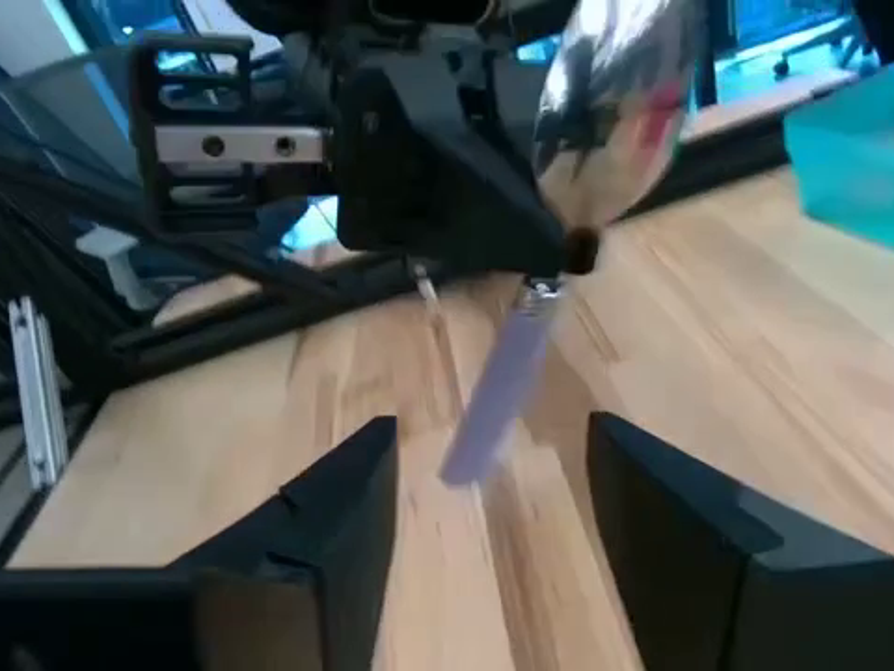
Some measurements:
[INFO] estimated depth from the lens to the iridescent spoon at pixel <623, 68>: 10.5cm
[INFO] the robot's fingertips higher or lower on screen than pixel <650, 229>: lower
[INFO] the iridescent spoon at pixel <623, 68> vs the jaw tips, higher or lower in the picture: higher
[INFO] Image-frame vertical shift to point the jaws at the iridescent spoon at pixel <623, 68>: up
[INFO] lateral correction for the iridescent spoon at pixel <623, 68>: right
